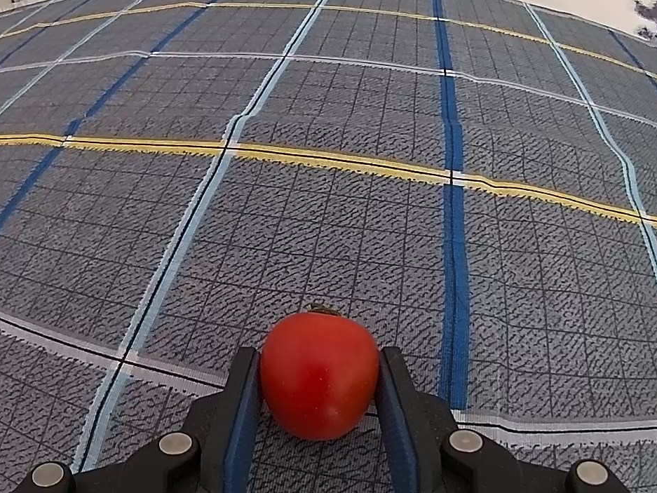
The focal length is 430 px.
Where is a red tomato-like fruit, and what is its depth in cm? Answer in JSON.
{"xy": [320, 365], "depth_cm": 10.3}
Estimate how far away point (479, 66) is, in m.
0.260
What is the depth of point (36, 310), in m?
0.143
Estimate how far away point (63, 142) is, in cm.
21.4
